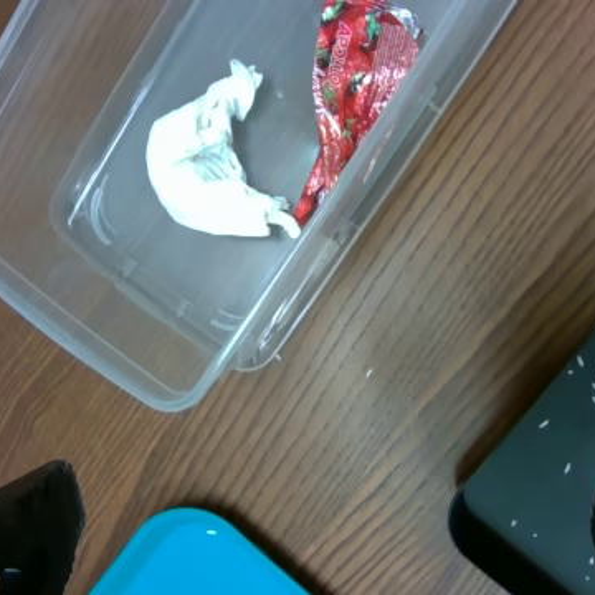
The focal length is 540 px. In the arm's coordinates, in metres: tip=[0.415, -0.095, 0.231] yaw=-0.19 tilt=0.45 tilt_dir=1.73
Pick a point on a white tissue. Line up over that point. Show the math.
White tissue: pixel (215, 205)
Going straight down, the gripper lands at: (399, 349)
Error right in the image ≈ -0.105 m
Error up in the image ≈ 0.085 m
Image right, in the arm's axes = (cos(yaw), sin(yaw)) = (cos(-0.19), sin(-0.19)) = (0.982, -0.189)
Image up, in the arm's axes = (-sin(yaw), cos(yaw)) = (0.189, 0.982)
Move = error right * image right + error up * image up = -0.105 * (0.982, -0.189) + 0.085 * (0.189, 0.982) = (-0.087, 0.103) m
Target = tip + move = (0.415, -0.095) + (-0.087, 0.103) = (0.328, 0.008) m
Length of the move = sqrt((-0.087)^2 + 0.103^2) = 0.135 m
Lined up before moving (within 0.02 m)? 0.135 >= 0.02, so no
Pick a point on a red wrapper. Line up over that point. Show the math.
Red wrapper: pixel (369, 30)
Going straight down, the gripper lands at: (399, 349)
Error right in the image ≈ -0.016 m
Error up in the image ≈ 0.176 m
Image right, in the arm's axes = (cos(yaw), sin(yaw)) = (cos(-0.19), sin(-0.19)) = (0.982, -0.189)
Image up, in the arm's axes = (-sin(yaw), cos(yaw)) = (0.189, 0.982)
Move = error right * image right + error up * image up = -0.016 * (0.982, -0.189) + 0.176 * (0.189, 0.982) = (0.018, 0.176) m
Target = tip + move = (0.415, -0.095) + (0.018, 0.176) = (0.433, 0.081) m
Length of the move = sqrt(0.018^2 + 0.176^2) = 0.177 m
Lined up before moving (within 0.02 m)? 0.177 >= 0.02, so no
